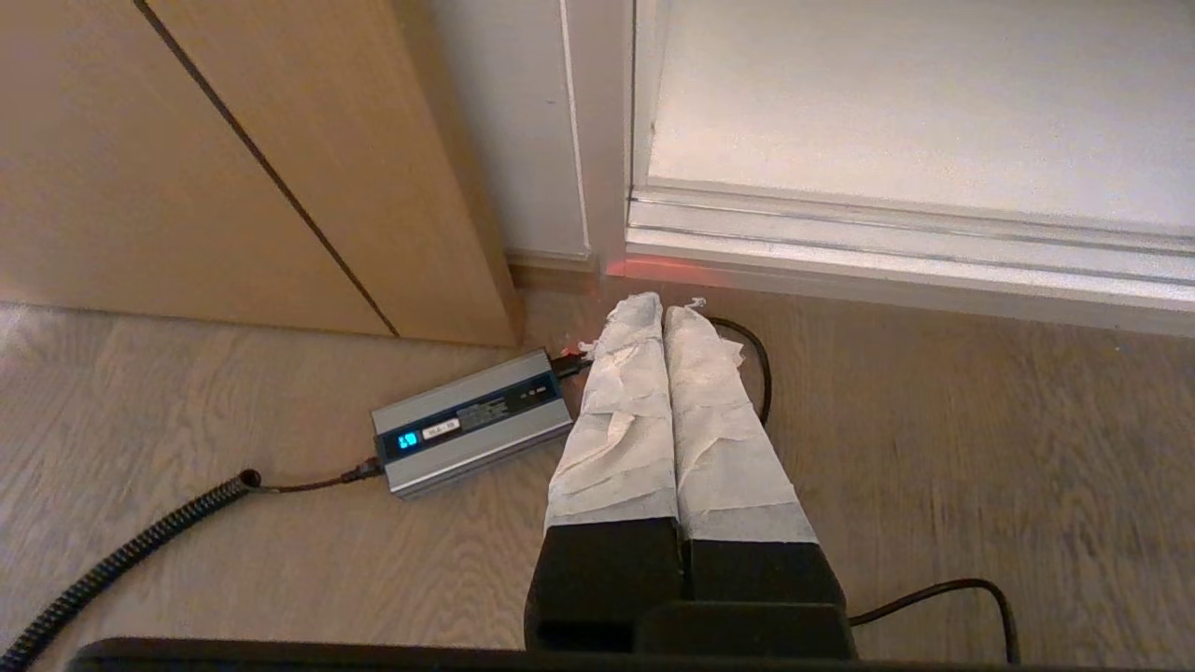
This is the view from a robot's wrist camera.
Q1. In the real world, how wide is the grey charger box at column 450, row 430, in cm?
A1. 10

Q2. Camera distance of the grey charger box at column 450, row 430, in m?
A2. 0.67

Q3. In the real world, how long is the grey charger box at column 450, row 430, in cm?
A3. 21

